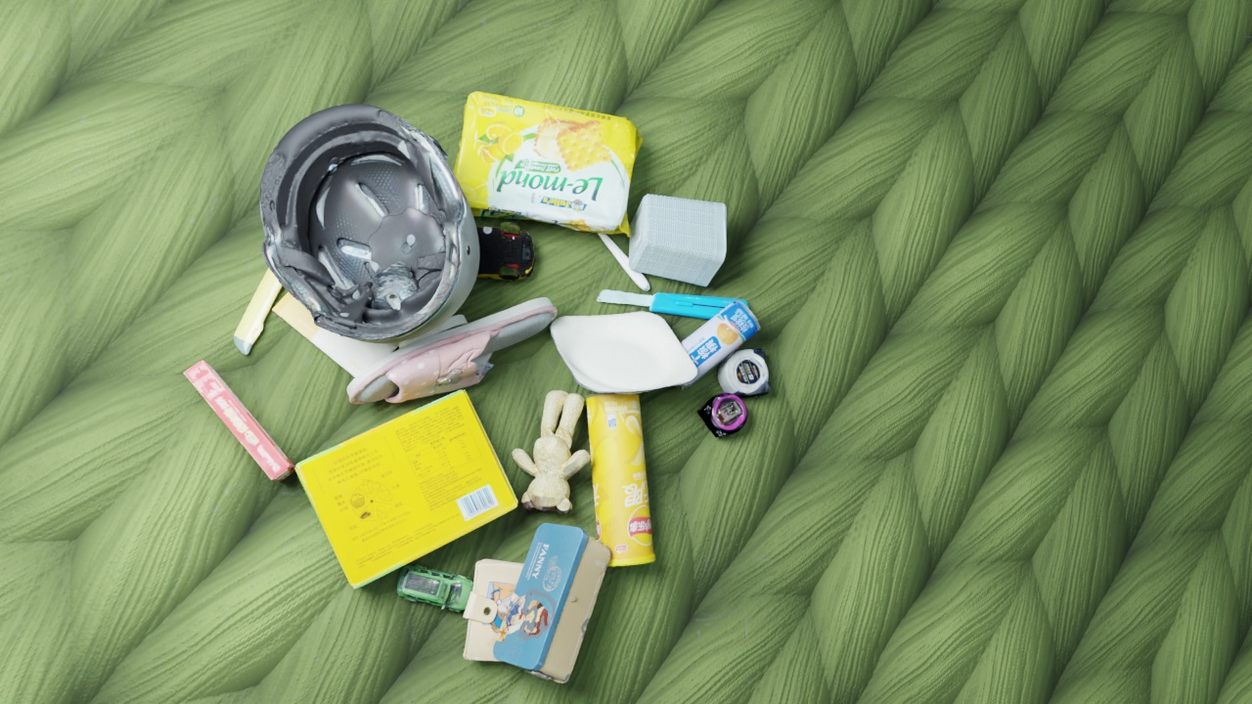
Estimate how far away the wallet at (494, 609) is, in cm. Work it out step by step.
Edges: (499, 560), (475, 661)
Actual size: about 12.4 cm
Size in the image = sqrt((499 - 475)^2 + (661 - 560)^2) = 104 px
Focal length: about 900 px
Distance = focal length * actual size / size in the image = 900 * 12.4 / 104 = 107.3 cm
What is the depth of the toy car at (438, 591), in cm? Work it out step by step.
Edges: (397, 579), (469, 596)
Actual size: about 8.7 cm
Size in the image = sqrt((469 - 397)^2 + (596 - 579)^2) = 74 px
Distance = focal length * actual size / size in the image = 900 * 8.7 / 74 = 105.8 cm
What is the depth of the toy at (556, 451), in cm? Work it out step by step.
Edges: (575, 393), (530, 509)
Actual size: about 15.6 cm
Size in the image = sqrt((575 - 530)^2 + (509 - 393)^2) = 124 px
Distance = focal length * actual size / size in the image = 900 * 15.6 / 124 = 113.2 cm
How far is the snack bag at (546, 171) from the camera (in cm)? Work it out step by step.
Edges: (458, 150), (630, 177)
Actual size: about 22.4 cm
Size in the image = sqrt((630 - 458)^2 + (177 - 150)^2) = 174 px
Distance = focal length * actual size / size in the image = 900 * 22.4 / 174 = 115.9 cm
